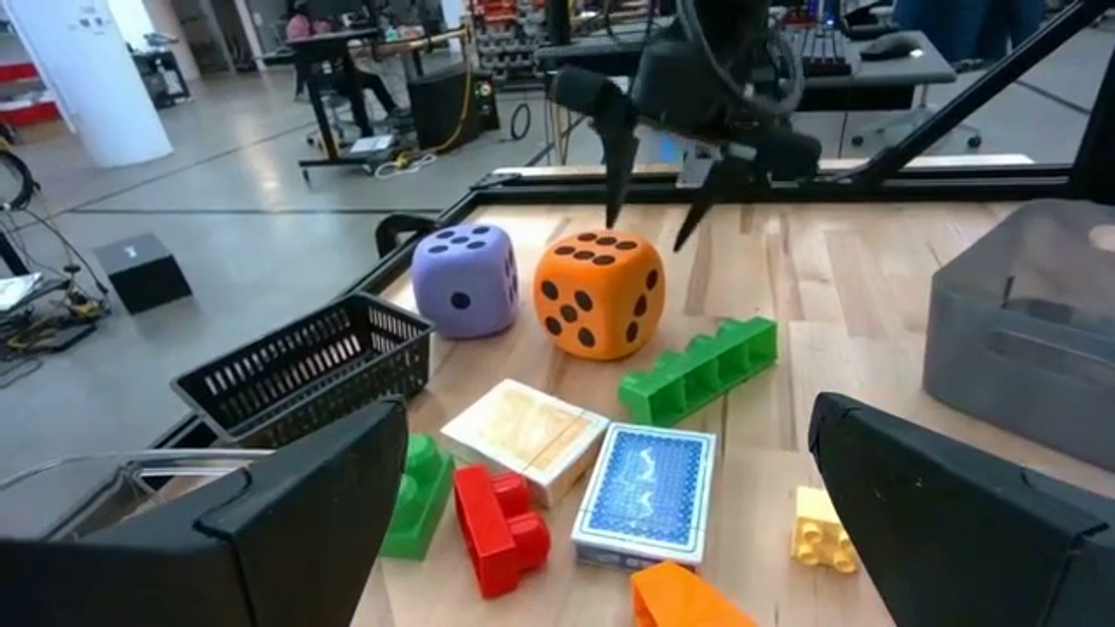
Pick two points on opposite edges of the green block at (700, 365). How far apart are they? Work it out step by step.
Real size: about 3.8 cm
Endpoints: (688, 346), (717, 393)
Apparent size = sqrt((717 - 688)^2 + (393 - 346)^2) = 55 px
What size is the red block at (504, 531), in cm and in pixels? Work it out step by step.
Real size: about 5.9 cm
Endpoints: (485, 470), (519, 578)
Apparent size = sqrt((519 - 485)^2 + (578 - 470)^2) = 113 px
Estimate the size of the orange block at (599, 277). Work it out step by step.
Real size: about 10.5 cm
Endpoints: (599, 230), (599, 359)
Apparent size = 359 - 230 = 129 px
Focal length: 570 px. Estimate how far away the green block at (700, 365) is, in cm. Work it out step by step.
Depth = focal length * real size / apparent size = 570 * 3.8 / 55 = 39.4 cm
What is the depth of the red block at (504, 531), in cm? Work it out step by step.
Depth = focal length * real size / apparent size = 570 * 5.9 / 113 = 29.8 cm
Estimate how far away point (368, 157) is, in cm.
404.2
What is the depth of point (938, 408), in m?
0.358
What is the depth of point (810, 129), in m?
1.098
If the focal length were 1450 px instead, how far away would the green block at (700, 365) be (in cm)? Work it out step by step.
Depth = focal length * real size / apparent size = 1450 * 3.8 / 55 = 100.2 cm
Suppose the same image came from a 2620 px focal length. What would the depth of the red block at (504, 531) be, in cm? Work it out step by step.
Depth = focal length * real size / apparent size = 2620 * 5.9 / 113 = 136.8 cm
